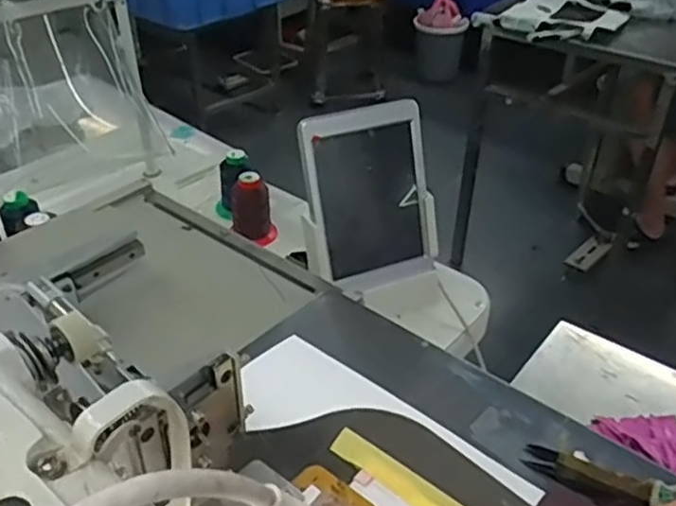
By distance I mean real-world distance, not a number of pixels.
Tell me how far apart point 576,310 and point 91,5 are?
1.706 meters

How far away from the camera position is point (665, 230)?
2282 millimetres

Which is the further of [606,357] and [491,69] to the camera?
[491,69]

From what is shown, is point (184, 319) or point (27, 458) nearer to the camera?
point (27, 458)

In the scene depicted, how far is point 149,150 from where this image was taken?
1.059 metres

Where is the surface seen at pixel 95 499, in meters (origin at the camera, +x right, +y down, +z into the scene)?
(-0.066, 0.067, 0.184)

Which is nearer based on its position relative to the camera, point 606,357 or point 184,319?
point 184,319

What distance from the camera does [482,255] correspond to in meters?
2.119

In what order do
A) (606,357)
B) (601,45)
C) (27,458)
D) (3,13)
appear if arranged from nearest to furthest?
(27,458), (3,13), (606,357), (601,45)

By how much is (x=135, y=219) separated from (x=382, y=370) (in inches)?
14.22

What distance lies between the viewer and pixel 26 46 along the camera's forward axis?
865 millimetres

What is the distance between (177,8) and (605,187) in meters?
1.554

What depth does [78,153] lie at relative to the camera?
3.457 ft

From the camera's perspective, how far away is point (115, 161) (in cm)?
106.4

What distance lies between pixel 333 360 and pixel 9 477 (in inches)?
16.44

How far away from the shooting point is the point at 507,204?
2119mm

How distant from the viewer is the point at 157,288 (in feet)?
2.169

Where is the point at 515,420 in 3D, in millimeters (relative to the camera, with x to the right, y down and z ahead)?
(144, 136, 552)

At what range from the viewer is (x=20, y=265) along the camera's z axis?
0.713 metres

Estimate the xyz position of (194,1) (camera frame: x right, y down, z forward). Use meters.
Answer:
(-0.490, -0.860, 2.366)

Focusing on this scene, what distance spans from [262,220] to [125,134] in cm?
27.1

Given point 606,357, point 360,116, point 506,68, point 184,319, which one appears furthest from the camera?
point 506,68

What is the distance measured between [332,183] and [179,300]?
0.212m
